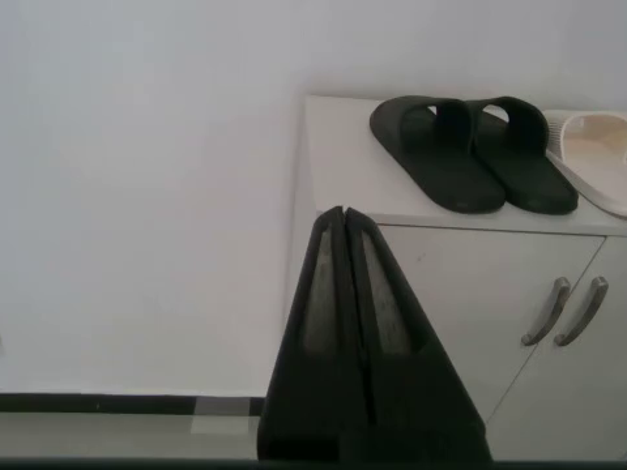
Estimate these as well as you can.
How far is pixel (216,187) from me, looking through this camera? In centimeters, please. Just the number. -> 59
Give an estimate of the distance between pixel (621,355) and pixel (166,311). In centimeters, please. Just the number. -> 64
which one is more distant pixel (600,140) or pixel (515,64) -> pixel (515,64)
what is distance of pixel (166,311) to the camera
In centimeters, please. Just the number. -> 72
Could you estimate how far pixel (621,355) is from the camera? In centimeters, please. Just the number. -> 44
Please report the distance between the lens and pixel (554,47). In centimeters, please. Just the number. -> 53
